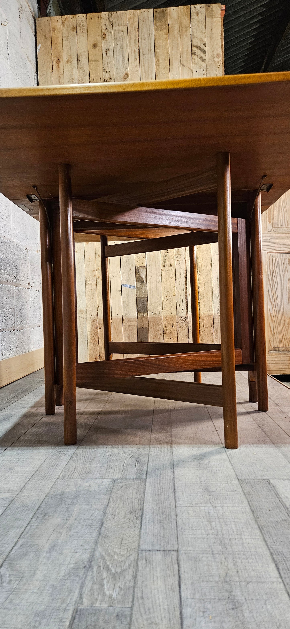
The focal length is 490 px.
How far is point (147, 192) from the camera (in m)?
1.516
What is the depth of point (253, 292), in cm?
160.5
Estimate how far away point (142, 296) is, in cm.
291.1
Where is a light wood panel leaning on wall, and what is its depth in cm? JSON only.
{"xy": [122, 62], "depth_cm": 269.9}
